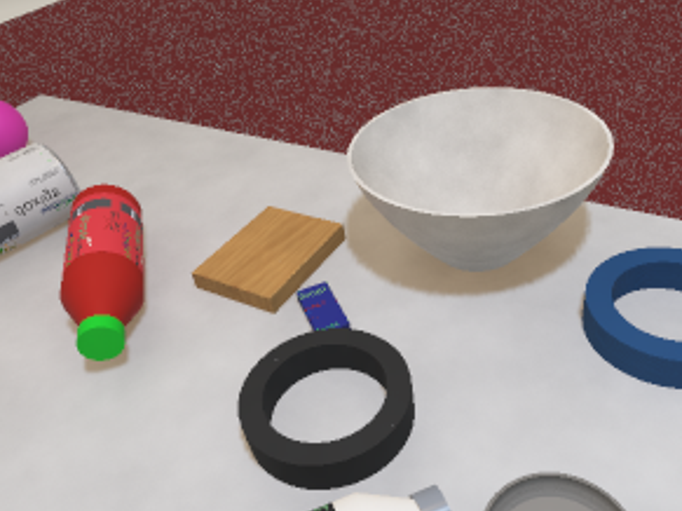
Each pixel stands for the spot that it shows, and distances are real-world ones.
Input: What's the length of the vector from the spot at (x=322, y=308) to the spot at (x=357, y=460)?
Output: around 0.140 meters
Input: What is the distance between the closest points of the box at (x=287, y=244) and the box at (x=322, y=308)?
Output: around 0.008 meters
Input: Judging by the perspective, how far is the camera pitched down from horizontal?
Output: around 37°
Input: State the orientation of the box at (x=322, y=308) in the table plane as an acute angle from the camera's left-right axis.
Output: around 70°
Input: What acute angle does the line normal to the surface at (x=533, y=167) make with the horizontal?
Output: around 35°
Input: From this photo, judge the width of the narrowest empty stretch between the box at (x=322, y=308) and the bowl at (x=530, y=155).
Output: around 0.067 meters
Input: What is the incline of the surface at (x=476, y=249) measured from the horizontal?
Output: around 56°
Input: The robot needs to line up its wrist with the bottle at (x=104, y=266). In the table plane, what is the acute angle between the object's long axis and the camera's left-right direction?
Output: around 75°
